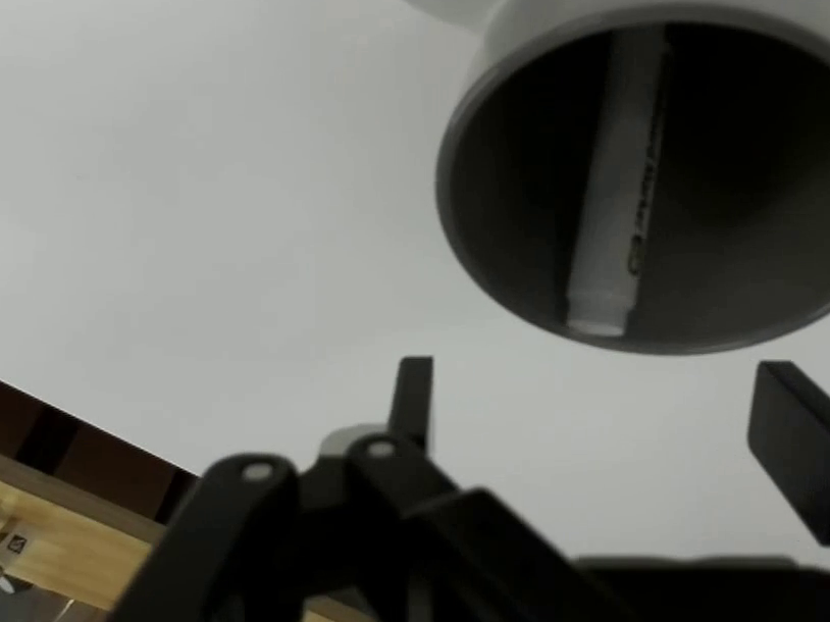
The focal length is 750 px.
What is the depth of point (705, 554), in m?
0.57
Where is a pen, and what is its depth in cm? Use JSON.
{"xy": [620, 182], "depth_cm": 17.5}
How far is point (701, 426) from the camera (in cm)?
43.2
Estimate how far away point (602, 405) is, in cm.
43.4
